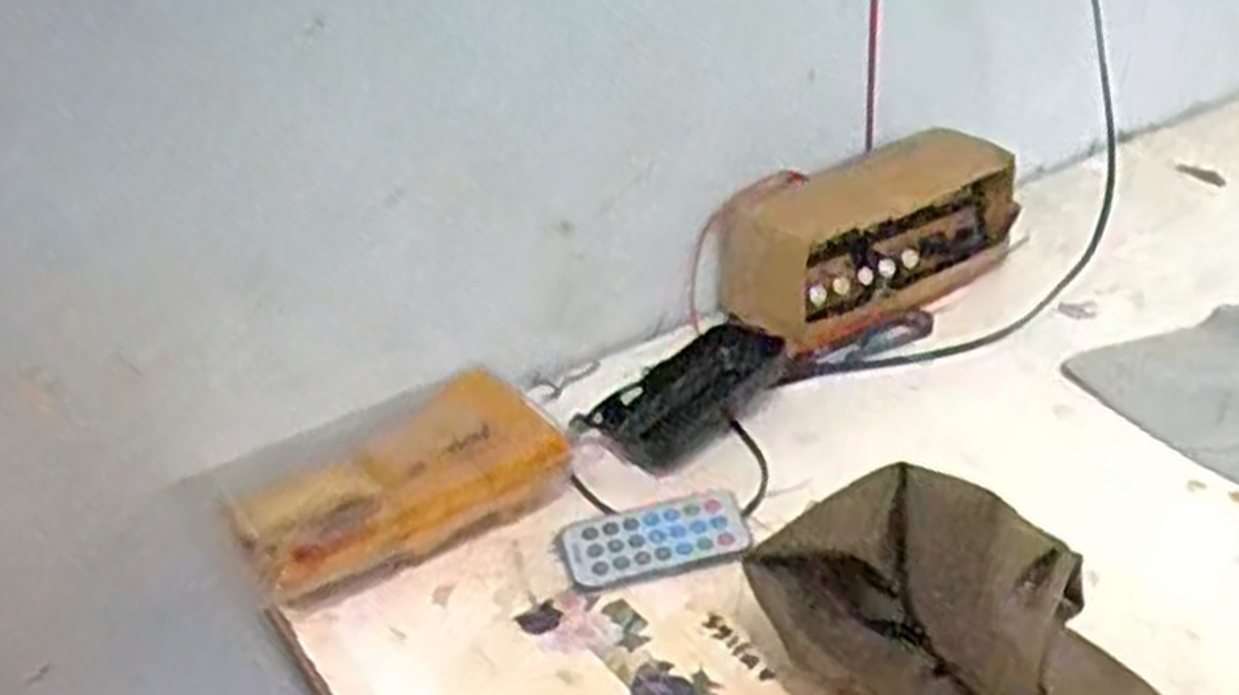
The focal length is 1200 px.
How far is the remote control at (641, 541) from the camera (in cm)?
55.5
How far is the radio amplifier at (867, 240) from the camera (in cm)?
72.6
